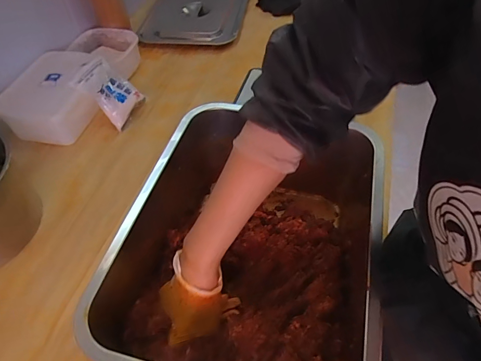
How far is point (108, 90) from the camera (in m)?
0.759
